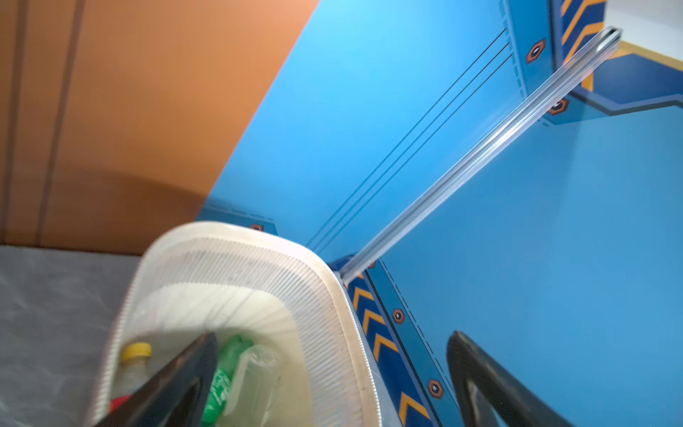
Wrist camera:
- point (608, 215) behind the green bottle @ (225, 369) (depth) (centimeters): 14.8
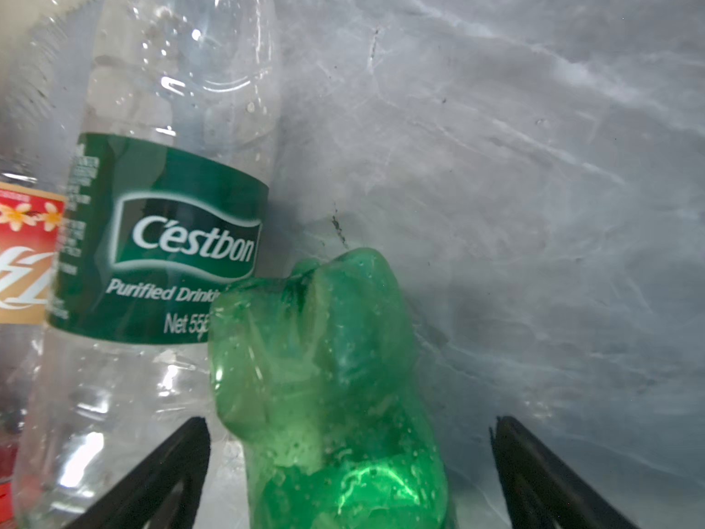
- point (297, 28) behind point (1, 229) (depth) (centimeters): 4.3
